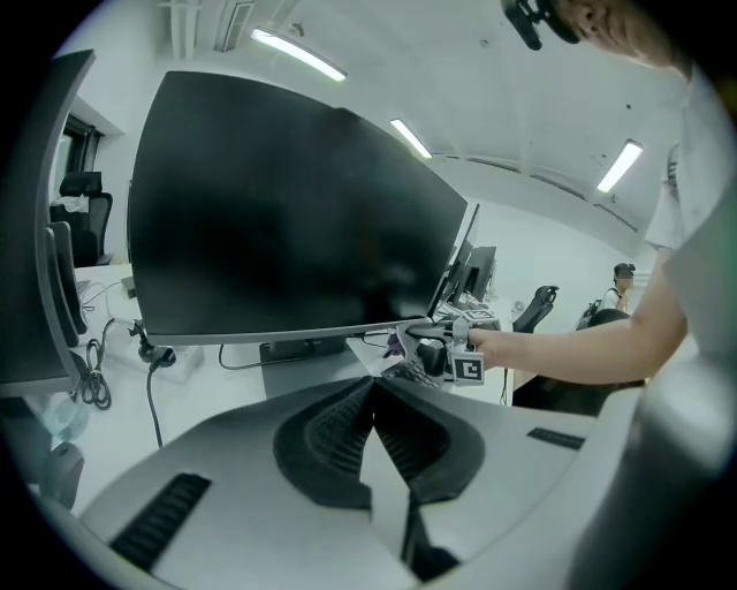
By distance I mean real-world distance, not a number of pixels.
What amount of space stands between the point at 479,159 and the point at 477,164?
0.15 metres

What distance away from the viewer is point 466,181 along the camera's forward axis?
11.120 ft

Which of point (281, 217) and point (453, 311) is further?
point (453, 311)

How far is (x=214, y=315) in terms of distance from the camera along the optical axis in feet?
0.57

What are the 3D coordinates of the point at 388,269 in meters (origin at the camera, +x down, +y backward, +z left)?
(-0.042, -0.304, -0.030)

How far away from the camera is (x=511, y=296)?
9.864ft

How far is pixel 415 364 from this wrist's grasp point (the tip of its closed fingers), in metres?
0.35

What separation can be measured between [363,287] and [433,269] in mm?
185

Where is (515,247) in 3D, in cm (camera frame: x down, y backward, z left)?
(-94.8, -293.0, -296.8)

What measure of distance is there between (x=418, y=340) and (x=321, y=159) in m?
0.38

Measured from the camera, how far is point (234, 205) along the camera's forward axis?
14.3 centimetres

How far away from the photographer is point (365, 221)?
0.24m

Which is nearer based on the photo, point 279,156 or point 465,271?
point 279,156

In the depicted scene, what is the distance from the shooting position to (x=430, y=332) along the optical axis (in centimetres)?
35.2

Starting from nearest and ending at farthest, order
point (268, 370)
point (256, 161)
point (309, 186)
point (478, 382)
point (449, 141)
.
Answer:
point (256, 161)
point (309, 186)
point (478, 382)
point (268, 370)
point (449, 141)

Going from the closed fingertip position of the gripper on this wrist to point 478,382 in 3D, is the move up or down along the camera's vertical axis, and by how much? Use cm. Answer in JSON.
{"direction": "down", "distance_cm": 9.9}

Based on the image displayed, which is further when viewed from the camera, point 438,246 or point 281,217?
point 438,246

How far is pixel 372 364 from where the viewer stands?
16.34 inches

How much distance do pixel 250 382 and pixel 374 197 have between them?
381mm

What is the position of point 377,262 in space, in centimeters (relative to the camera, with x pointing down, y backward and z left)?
(-5.1, -28.3, -0.9)

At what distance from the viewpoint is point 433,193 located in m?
0.28

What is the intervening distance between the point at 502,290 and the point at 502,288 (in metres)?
0.05

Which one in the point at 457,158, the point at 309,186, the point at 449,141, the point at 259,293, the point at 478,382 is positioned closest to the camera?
the point at 309,186

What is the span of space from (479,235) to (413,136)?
7.852ft

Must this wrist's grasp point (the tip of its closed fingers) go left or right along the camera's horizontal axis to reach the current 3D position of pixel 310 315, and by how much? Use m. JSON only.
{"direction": "left", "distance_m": 0.102}

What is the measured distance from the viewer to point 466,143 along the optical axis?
2706mm

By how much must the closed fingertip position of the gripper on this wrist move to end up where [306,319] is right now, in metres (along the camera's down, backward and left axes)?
(-0.012, -0.147, 0.108)
